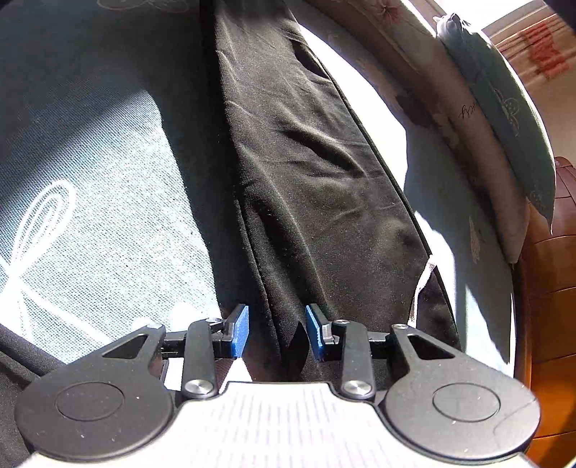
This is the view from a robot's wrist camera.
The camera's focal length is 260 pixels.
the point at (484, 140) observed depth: 55.3cm.
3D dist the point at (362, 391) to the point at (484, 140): 82.8cm.
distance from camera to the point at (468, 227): 41.9cm.
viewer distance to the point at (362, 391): 5.4cm.
